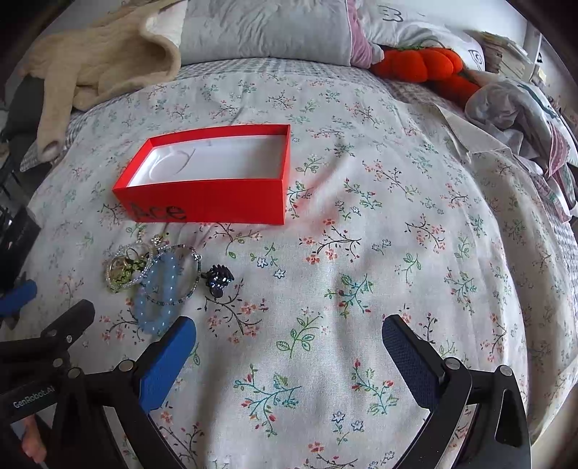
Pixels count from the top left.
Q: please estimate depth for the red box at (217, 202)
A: 184 mm
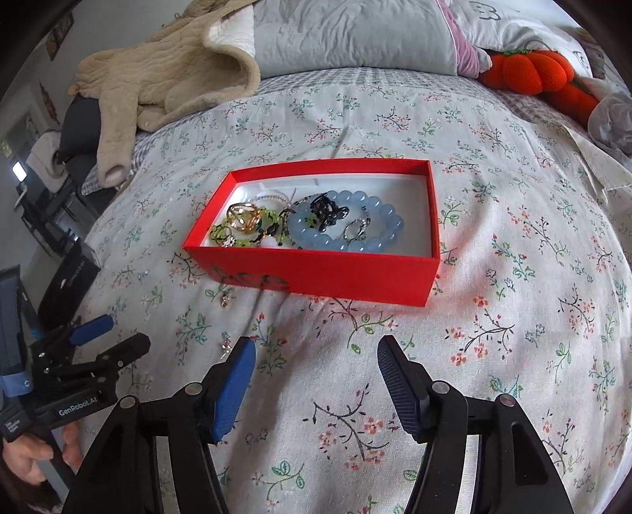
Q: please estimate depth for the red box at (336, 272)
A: 145 mm
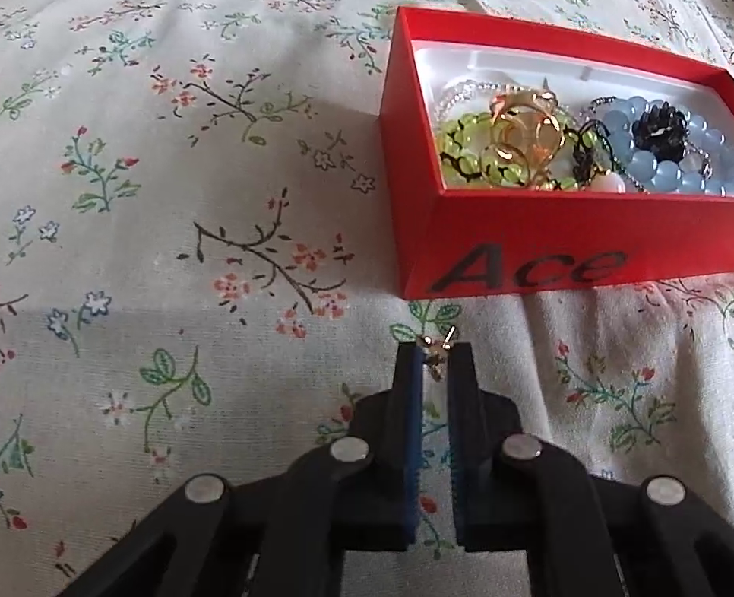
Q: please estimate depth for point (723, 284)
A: 166 mm
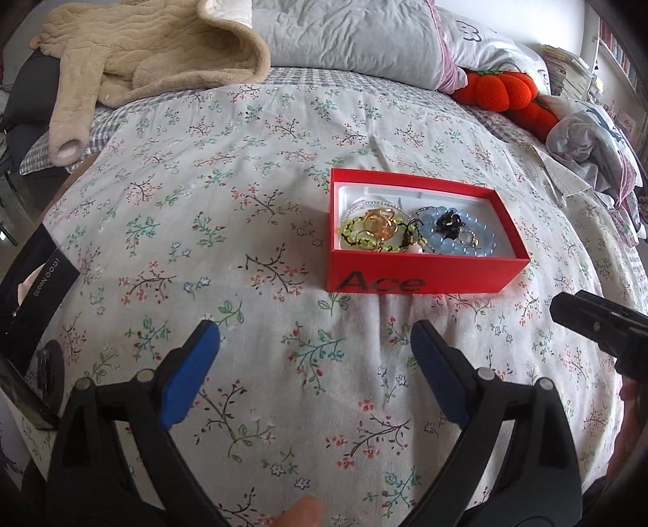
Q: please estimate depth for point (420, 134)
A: 379 mm
